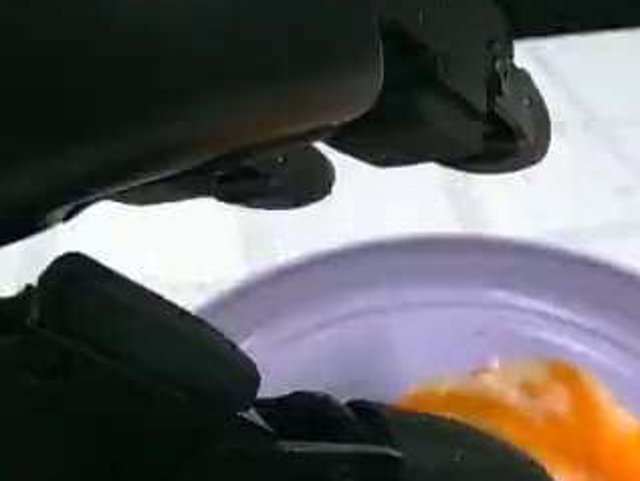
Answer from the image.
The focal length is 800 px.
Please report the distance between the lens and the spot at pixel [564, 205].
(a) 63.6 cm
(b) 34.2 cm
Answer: (b)
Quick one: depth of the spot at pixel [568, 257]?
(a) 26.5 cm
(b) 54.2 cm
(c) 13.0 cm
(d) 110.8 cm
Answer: (a)
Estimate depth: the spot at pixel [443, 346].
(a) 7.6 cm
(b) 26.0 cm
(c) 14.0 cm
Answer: (b)
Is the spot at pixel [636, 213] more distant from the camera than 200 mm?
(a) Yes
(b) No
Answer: (a)
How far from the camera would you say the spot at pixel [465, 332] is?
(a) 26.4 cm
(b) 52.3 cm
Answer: (a)
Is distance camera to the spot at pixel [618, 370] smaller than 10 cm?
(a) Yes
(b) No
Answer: (b)
